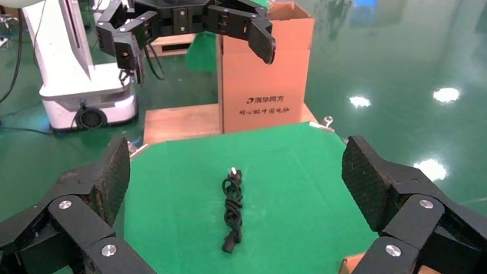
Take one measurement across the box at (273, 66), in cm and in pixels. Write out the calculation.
Actual size ≈ 41.2 cm
Opposite edges: (217, 68), (307, 65)
Size in pixels = √((307 − 217)² + (68 − 65)²) = 90 px
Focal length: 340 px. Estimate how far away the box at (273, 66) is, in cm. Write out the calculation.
Depth = focal length × actual size ÷ size in pixels = 340 × 41.2 ÷ 90 = 155.6 cm
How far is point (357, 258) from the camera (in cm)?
58.1
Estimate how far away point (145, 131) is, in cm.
217.4
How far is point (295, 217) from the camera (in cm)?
72.3
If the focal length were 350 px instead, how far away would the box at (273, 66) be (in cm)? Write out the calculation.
Depth = focal length × actual size ÷ size in pixels = 350 × 41.2 ÷ 90 = 160.2 cm
